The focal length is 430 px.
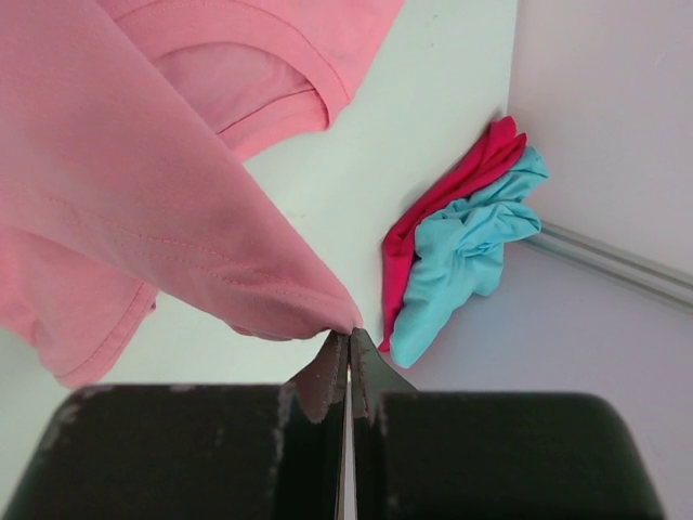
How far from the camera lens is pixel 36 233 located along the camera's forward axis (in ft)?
0.547

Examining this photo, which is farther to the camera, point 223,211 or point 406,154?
point 406,154

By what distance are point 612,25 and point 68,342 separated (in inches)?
17.91

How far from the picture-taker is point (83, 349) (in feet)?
0.627

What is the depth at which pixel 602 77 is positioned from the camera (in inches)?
15.34

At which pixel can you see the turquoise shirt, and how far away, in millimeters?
(466, 255), 452 millimeters

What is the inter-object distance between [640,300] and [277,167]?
18.29 inches

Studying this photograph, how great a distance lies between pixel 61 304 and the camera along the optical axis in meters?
0.181

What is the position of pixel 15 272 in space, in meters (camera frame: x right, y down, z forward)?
(-0.136, 0.004, 0.170)

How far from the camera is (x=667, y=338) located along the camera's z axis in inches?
18.18

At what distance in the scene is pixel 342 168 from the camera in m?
0.306

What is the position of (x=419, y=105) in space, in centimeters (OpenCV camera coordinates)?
(5.6, -12.9, 34.4)

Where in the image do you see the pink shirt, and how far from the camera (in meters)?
(131,163), 0.166 meters

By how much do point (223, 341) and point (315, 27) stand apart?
201 mm

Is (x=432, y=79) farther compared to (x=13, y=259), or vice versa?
(x=432, y=79)

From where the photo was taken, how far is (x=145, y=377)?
0.247 meters

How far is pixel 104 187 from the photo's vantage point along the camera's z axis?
16.8 cm

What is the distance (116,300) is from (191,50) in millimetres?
119

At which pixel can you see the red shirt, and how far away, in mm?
(455,190), 424 mm

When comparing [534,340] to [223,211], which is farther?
[534,340]
